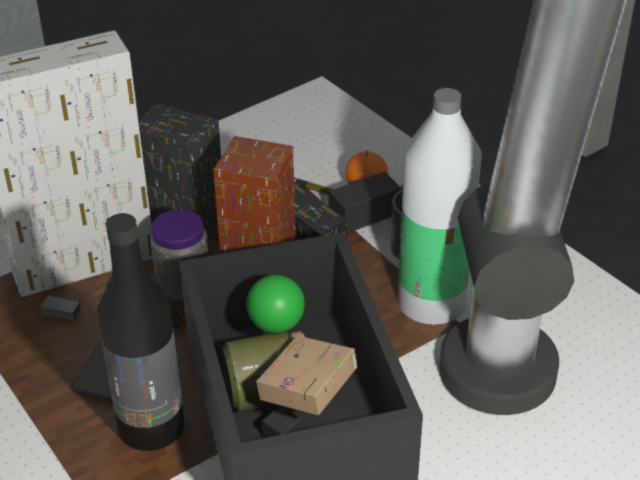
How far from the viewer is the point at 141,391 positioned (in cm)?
125.9

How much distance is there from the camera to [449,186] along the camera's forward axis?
133.3 cm

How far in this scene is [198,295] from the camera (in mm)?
1342

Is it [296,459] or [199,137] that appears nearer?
[296,459]

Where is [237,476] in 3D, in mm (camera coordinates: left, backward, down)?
(83, -1189, 238)

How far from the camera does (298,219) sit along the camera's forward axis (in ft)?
5.18

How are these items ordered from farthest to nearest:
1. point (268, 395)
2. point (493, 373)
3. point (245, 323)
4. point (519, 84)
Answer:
1. point (245, 323)
2. point (493, 373)
3. point (268, 395)
4. point (519, 84)

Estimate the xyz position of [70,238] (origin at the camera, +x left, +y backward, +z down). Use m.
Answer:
(0.315, -1.493, -0.002)

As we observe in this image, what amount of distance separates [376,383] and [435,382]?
0.10m

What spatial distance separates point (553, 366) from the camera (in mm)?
1372

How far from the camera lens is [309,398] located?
1.23 metres

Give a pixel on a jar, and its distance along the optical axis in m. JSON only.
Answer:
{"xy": [175, 246], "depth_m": 1.447}

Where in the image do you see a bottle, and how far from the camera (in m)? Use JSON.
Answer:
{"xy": [435, 213], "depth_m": 1.360}

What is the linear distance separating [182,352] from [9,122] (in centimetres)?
34.2

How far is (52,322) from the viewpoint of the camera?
4.859 ft

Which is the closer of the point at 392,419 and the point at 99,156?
the point at 392,419

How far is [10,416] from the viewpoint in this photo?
4.478 ft

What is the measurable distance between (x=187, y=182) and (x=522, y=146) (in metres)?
0.52

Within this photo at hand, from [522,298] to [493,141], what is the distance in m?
1.59
